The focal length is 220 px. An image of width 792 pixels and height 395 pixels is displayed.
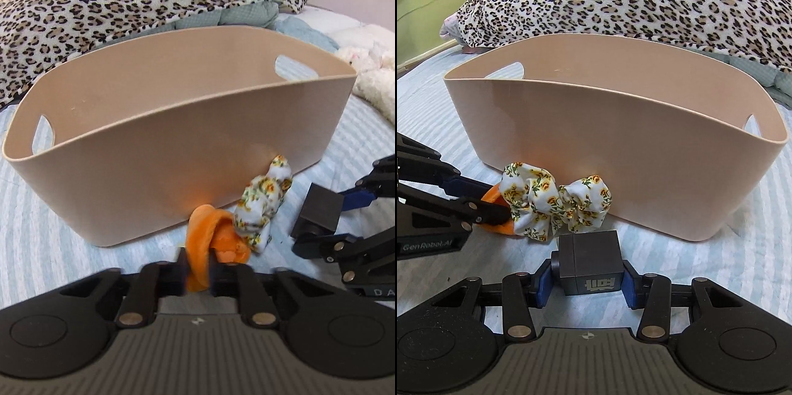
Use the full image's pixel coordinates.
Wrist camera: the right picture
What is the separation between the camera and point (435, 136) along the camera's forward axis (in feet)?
0.92

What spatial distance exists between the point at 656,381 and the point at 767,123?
0.19m

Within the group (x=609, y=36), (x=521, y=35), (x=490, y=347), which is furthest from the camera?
(x=521, y=35)

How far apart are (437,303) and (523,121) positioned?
123 millimetres

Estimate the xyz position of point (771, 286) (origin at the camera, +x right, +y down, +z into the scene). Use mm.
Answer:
(155, 73, 141)

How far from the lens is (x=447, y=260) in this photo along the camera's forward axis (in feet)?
0.52

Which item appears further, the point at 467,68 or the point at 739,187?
the point at 467,68

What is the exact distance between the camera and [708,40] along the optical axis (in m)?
0.39

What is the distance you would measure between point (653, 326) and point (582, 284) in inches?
2.62

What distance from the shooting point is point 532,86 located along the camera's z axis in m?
0.12

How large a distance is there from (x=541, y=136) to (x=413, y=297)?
0.566 feet

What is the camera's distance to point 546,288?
10.7cm

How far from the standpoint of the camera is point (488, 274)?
0.15m

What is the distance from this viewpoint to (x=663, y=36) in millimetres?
435

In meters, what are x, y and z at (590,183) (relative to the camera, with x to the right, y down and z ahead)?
(-0.002, -0.009, 0.150)

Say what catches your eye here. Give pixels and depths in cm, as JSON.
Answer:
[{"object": "dark grey cube", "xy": [589, 261], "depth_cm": 11.9}, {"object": "floral scrunchie", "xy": [556, 204], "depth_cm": 14.3}]

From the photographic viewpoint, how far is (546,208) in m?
0.14

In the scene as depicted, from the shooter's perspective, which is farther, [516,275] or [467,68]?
[467,68]
